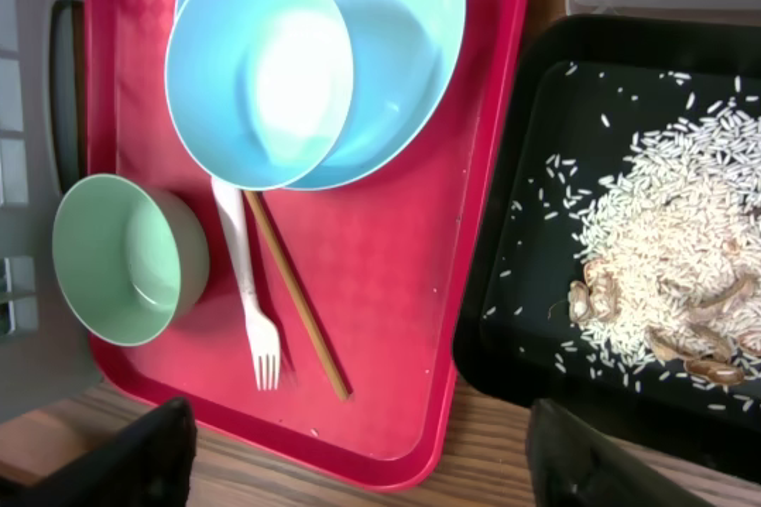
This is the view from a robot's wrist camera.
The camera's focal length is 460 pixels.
- Is the black tray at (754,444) sitting left or right of the fingertips?
= right
- am i left of the blue bowl at (259,50)
True or false?
= false
- How much further along its pointing direction must the tool tip go to reach the level of the blue bowl at (259,50)? Measure in cm. Leave out the unit.
= 24.8
- Would the gripper still be short of the black tray after advancing 22 cm in the direction it points? True or false?
= false
